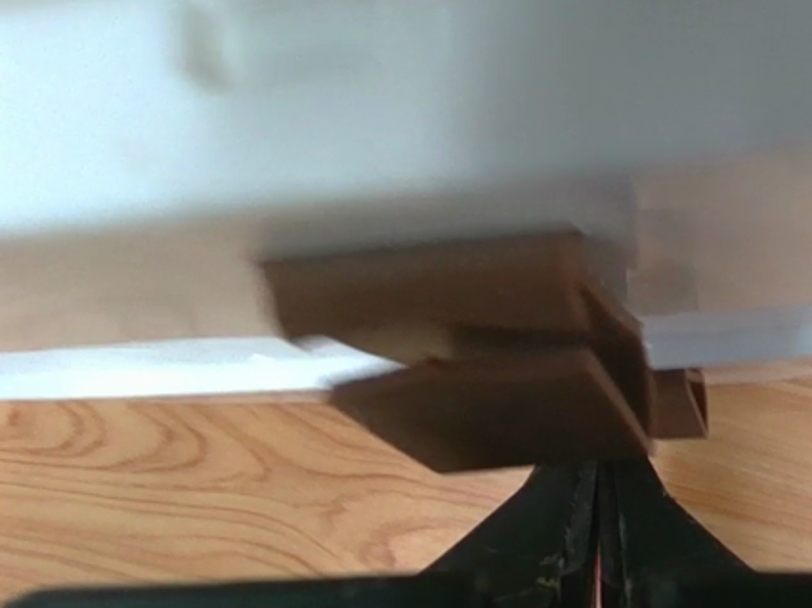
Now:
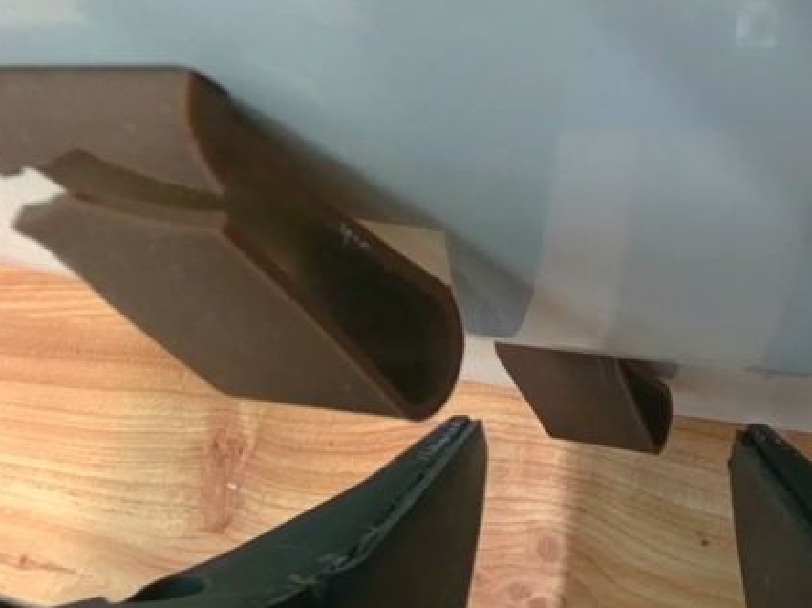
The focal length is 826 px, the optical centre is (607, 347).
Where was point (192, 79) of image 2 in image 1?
moved
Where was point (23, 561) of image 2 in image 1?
out of view
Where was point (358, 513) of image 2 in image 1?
on the gripper
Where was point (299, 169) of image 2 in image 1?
moved
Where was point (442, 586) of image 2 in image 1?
on the gripper
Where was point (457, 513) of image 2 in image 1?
on the gripper
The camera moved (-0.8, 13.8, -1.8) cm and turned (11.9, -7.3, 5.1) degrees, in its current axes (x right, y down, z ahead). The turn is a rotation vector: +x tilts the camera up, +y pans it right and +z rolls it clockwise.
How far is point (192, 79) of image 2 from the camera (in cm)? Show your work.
Match in image 1: it moved, so can't triangulate
Estimated depth ≈ 5.2 cm
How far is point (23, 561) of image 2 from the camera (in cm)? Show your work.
Match in image 1: out of view, so can't triangulate
Estimated depth ≈ 22.2 cm
